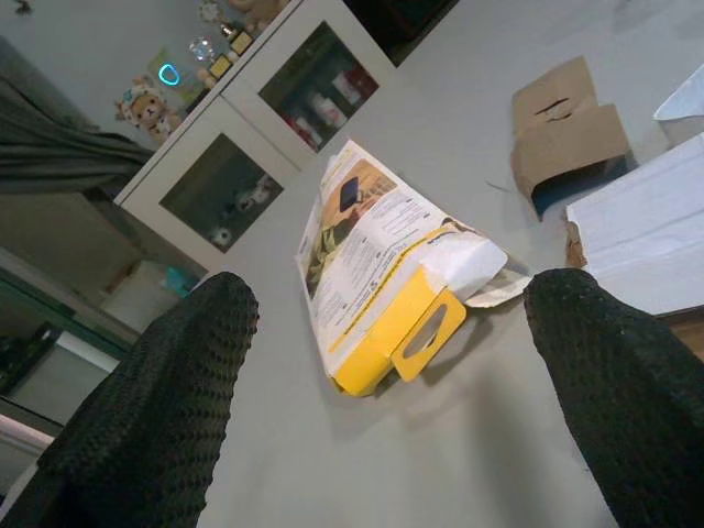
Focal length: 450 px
As for the carton at (381, 257) and the surface at (290, 132), the farther away is the surface at (290, 132).
The depth of the surface at (513, 237) minus the depth of the surface at (668, 358) comes out to eighteen centimetres.
In this photo, of the surface at (294, 44) and the surface at (232, 318), the one closer to the camera is the surface at (232, 318).
The real-world distance between the surface at (668, 358) and the surface at (294, 44) is approximately one hundred nine centimetres.
In this image, the depth of the surface at (199, 95) is roughly one hundred twenty-two centimetres.
The distance from the surface at (314, 231) to the carton at (381, 257) is eleven centimetres.
The camera sees the surface at (314, 231) at a depth of thirty-three centimetres.
